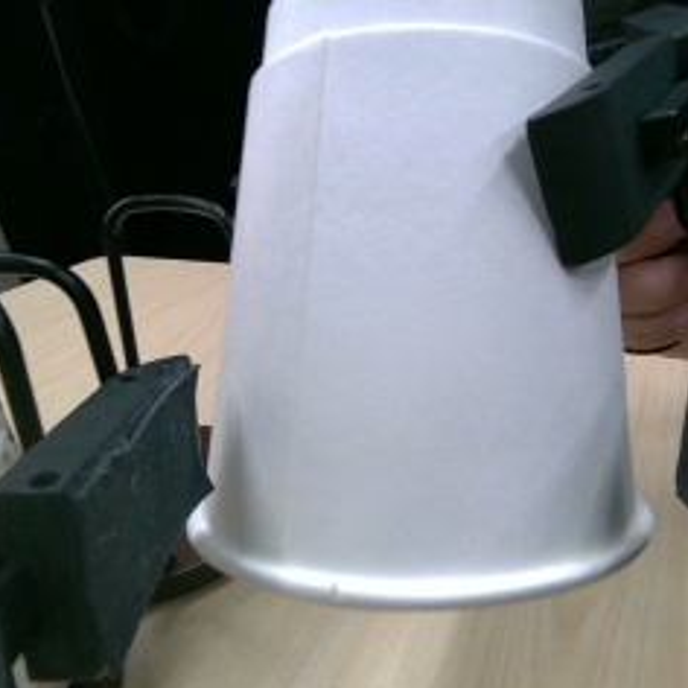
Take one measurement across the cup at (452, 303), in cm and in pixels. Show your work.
Actual size ≈ 6.6 cm
Opposite edges: (231, 303), (616, 303)
Size in pixels = 616 - 231 = 385 px
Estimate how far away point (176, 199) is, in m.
0.259
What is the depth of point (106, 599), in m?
0.069
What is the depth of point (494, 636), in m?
0.214
